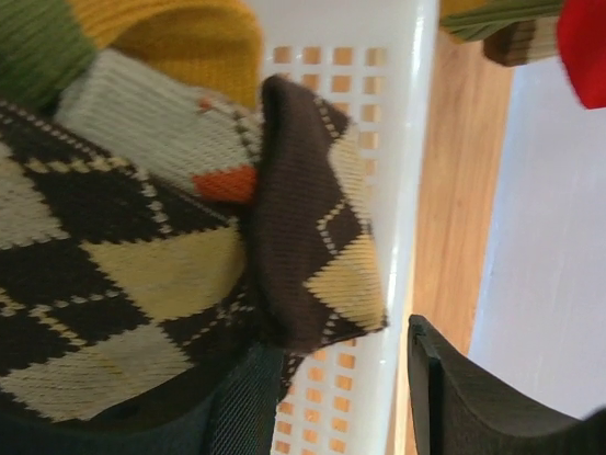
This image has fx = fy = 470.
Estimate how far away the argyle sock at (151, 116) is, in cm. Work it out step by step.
Physical size ≈ 3.9 cm
Endpoints: (77, 80), (253, 167)
Size in pixels = √((253 - 77)² + (167 - 80)²) = 196 px
Depth = focal length × physical size / size in pixels = 470 × 3.9 / 196 = 9.4 cm
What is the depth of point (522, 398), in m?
0.08
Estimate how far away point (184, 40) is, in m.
0.09
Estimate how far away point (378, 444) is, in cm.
21.5
